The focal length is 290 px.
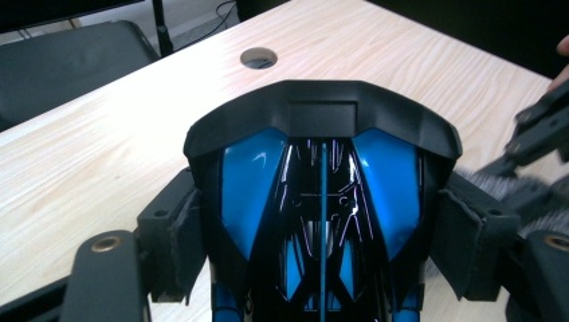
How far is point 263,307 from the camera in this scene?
7.5cm

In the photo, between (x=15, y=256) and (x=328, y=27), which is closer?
(x=15, y=256)

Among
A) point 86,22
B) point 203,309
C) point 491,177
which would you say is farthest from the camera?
point 86,22

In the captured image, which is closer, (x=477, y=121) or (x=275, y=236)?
(x=275, y=236)

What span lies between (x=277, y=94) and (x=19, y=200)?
0.29 m

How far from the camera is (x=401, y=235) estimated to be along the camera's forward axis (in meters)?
0.07

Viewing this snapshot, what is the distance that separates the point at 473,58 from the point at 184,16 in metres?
1.59

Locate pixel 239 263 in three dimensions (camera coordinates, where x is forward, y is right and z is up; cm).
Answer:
(7.5, -1.2, -2.6)

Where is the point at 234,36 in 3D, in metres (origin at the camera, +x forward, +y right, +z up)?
(0.416, -0.073, 0.178)

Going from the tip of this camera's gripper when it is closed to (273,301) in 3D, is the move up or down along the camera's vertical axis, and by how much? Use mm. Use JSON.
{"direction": "down", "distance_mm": 29}

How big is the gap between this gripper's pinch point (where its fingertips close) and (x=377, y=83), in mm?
294

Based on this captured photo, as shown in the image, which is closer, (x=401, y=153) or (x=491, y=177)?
(x=401, y=153)

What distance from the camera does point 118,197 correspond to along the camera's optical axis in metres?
0.26

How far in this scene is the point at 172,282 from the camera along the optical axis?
67 millimetres

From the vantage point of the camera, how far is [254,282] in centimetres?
7.5

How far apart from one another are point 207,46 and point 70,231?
0.28m

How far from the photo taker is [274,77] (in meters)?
0.36

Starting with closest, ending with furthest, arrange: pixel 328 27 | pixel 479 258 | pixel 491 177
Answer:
pixel 479 258
pixel 491 177
pixel 328 27

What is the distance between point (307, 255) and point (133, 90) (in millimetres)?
342

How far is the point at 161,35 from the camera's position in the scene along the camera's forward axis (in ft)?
2.28

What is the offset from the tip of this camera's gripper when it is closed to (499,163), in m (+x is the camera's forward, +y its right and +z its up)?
(0.071, 0.127, 0.006)

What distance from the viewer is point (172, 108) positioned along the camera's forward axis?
326 mm

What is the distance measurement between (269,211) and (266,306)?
2.5cm

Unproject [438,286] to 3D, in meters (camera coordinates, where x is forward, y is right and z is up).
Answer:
(0.222, 0.118, -0.096)

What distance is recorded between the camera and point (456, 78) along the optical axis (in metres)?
0.38

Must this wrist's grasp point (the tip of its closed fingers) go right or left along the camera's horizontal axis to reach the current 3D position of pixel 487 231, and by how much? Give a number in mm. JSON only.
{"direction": "right", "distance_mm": 32}

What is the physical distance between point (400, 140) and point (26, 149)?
353 millimetres
